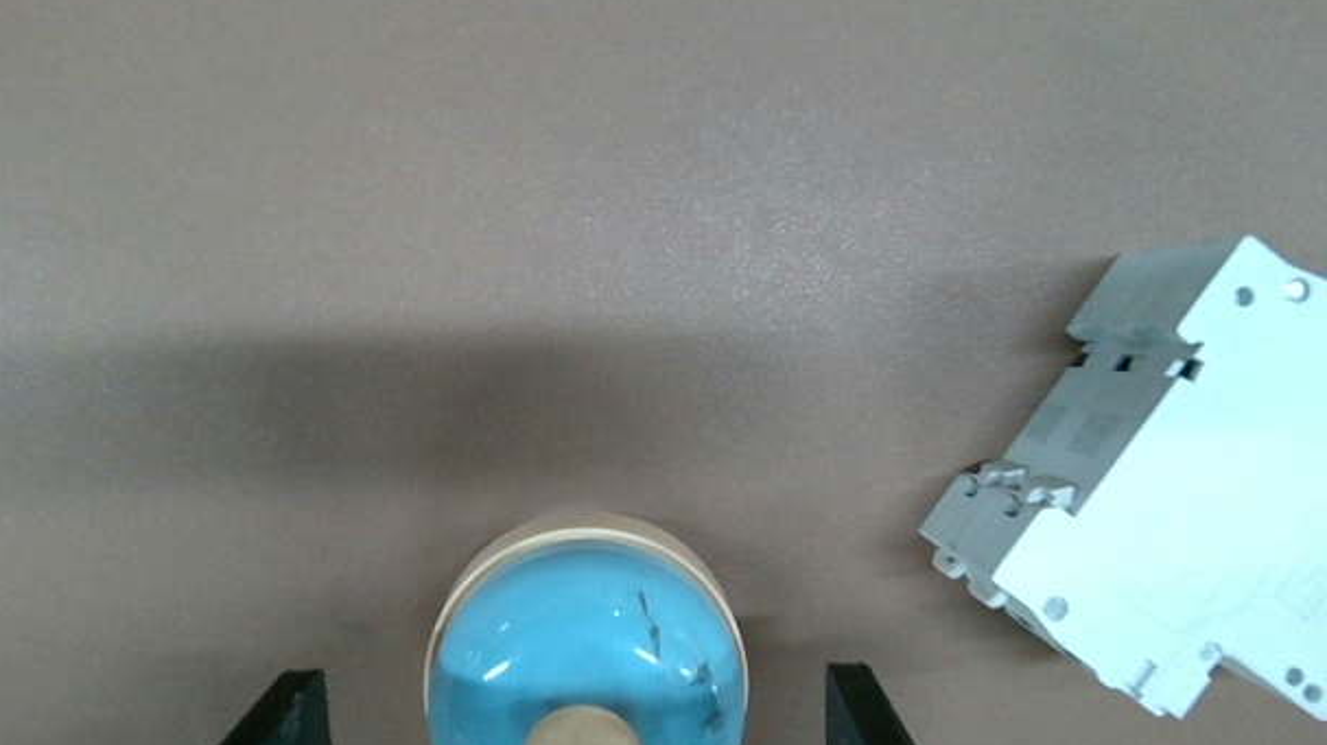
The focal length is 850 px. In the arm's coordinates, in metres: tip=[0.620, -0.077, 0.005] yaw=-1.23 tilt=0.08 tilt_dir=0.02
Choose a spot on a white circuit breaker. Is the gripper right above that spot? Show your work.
White circuit breaker: at (1153, 503)
Going straight down, the gripper lands at: (576, 682)
Error right in the image ~ 0.097 m
Error up in the image ~ 0.038 m
Image right, in the arm's axes = (cos(yaw), sin(yaw)) = (cos(-1.23), sin(-1.23)) = (0.334, -0.942)
Image up, in the arm's axes = (-sin(yaw), cos(yaw)) = (0.942, 0.334)
Move = error right * image right + error up * image up = 0.097 * (0.334, -0.942) + 0.038 * (0.942, 0.334) = (0.068, -0.079) m
Goal = tip + move = (0.620, -0.077) + (0.068, -0.079) = (0.688, -0.156) m
Distance to move = sqrt(0.068**2 + (-0.079)**2) = 0.104 m
Lined up (within 0.02 m)? 0.104 >= 0.02, so no
